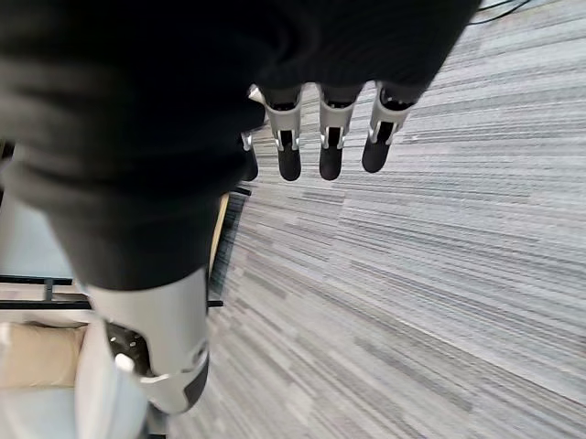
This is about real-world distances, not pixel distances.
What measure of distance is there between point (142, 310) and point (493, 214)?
664 mm

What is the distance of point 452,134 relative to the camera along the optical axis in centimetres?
63.9

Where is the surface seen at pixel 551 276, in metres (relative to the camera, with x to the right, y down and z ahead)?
(0.446, 0.071, 0.471)

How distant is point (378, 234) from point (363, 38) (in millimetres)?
720

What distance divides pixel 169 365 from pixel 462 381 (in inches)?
25.42

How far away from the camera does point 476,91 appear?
0.614 metres

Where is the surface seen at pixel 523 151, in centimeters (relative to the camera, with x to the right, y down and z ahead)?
(45.3, -15.5, 53.5)

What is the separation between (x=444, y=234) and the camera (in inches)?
24.19

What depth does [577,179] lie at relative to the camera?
0.468 metres

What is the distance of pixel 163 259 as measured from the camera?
5.1 cm

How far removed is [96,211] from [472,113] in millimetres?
763

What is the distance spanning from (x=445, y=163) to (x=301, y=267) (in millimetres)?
491

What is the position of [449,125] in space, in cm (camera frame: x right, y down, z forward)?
(37.9, -24.4, 64.8)

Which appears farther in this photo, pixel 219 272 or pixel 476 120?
pixel 219 272

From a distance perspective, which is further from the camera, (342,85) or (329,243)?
(329,243)

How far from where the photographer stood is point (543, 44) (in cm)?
53.4

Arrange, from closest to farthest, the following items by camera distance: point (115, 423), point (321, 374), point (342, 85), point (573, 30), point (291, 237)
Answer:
point (342, 85), point (573, 30), point (321, 374), point (291, 237), point (115, 423)

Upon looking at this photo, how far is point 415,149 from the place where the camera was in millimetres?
702

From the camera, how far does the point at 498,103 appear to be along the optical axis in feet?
1.899

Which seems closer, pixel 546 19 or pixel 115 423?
pixel 546 19

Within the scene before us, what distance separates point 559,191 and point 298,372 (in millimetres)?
740

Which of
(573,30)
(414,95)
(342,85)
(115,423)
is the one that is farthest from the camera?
(115,423)

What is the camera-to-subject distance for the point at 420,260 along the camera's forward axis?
64.4 cm
